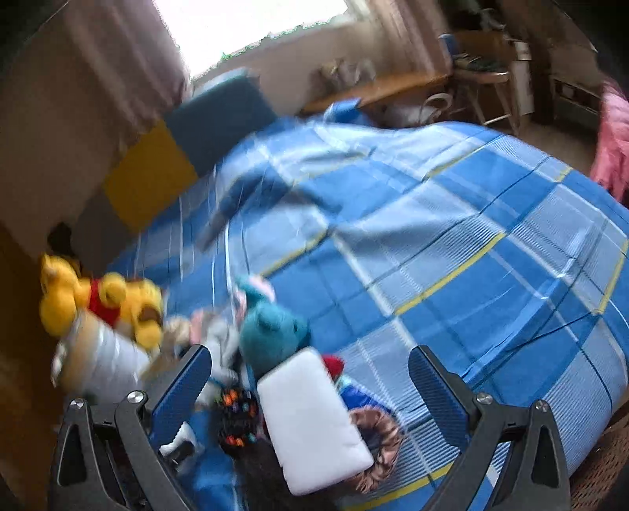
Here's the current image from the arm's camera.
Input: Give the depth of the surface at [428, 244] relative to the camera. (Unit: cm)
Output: 25.2 cm
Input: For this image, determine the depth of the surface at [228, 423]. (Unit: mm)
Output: 185 mm
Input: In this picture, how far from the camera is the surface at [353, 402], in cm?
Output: 16.4 cm
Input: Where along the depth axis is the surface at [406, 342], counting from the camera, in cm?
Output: 20.1 cm
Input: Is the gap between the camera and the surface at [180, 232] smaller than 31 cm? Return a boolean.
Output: false
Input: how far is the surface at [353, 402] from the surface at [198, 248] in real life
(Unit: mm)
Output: 538 mm
